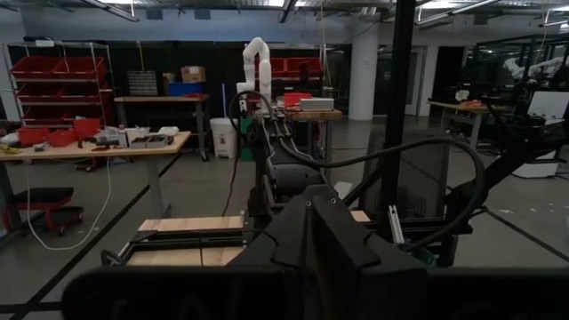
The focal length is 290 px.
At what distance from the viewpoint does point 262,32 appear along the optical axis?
5.161 meters

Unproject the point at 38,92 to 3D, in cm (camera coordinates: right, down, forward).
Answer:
(-316.9, -90.4, 364.3)

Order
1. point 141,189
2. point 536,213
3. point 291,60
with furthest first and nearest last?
point 291,60 > point 141,189 > point 536,213

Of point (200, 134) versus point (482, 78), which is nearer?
point (200, 134)

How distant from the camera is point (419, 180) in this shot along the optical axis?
174.7 cm

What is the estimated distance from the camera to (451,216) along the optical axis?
88.2 centimetres

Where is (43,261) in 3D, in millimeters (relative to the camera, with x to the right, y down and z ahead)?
(-1811, 738, 2120)

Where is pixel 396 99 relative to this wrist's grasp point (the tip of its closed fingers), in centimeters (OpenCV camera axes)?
(26.3, -17.7, 60.5)

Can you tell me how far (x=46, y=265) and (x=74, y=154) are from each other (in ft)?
2.772

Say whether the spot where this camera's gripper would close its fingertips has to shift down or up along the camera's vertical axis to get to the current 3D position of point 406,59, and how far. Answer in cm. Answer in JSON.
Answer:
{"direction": "up", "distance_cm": 26.9}

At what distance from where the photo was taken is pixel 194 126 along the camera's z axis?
4.502 m

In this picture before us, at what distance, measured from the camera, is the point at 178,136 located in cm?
255.2

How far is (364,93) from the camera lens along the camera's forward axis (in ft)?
17.839

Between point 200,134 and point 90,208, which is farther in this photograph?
point 200,134

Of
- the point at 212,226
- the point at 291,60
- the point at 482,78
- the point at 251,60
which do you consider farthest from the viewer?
the point at 482,78

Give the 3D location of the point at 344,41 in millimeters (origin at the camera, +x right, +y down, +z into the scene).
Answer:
(1076, -2246, 5307)

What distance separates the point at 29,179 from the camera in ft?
11.729

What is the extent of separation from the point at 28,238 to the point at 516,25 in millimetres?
7538

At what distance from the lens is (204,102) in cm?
442.9

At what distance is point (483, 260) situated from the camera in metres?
2.164

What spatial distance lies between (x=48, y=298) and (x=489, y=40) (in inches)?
270.57

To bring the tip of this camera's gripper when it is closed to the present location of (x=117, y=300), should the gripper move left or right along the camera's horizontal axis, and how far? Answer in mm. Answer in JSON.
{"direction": "left", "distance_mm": 31}

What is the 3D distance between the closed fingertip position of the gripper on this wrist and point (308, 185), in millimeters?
245

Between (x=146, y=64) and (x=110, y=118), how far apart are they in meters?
1.024

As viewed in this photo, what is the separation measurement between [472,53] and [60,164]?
7012 millimetres

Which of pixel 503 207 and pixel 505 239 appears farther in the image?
pixel 503 207

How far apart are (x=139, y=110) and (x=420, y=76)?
16.335ft
